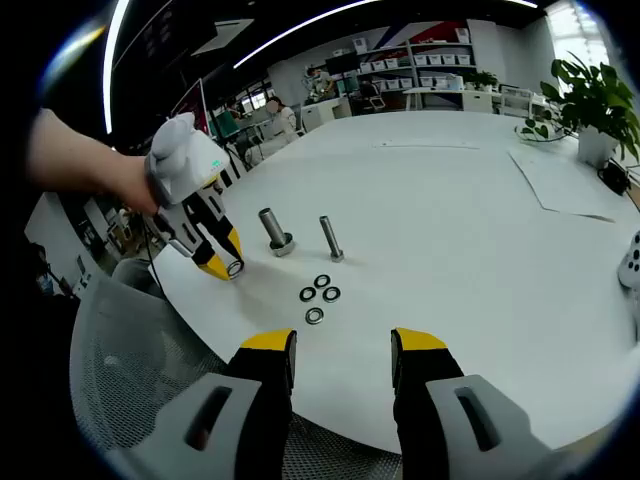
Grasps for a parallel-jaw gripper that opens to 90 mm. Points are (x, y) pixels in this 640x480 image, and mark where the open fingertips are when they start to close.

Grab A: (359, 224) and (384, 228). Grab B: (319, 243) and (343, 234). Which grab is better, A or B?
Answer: B

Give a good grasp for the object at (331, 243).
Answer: [[313, 242], [349, 237]]

